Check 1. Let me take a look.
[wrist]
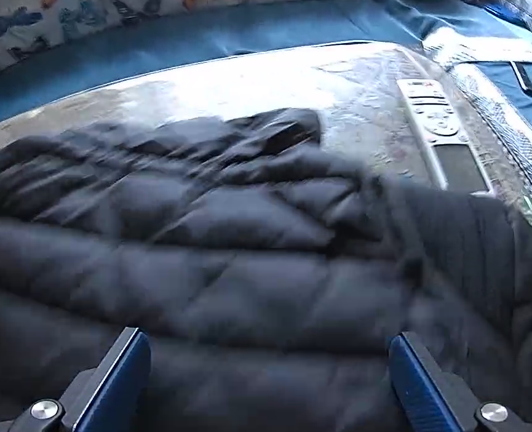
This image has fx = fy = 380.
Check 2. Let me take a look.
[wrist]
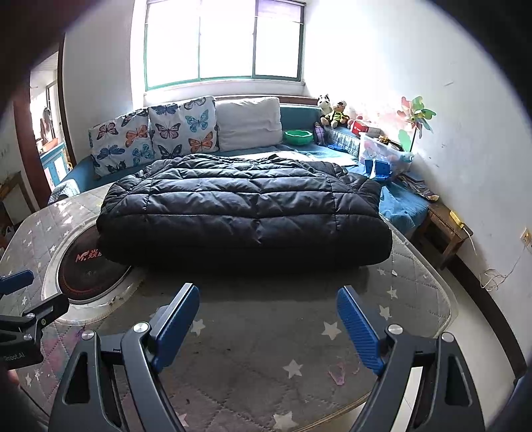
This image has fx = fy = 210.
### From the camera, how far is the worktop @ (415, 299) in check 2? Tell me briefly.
22.4 cm.

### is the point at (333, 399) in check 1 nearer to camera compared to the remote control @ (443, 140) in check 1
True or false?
true

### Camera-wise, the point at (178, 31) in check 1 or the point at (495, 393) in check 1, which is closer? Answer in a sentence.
The nearer one is the point at (495, 393) in check 1.

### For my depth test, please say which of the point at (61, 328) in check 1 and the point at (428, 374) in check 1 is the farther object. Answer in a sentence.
It would be the point at (61, 328) in check 1.

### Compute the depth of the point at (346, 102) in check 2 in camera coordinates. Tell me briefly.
Roughly 158.8 cm.

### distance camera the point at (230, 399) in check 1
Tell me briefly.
Around 10.0 cm.

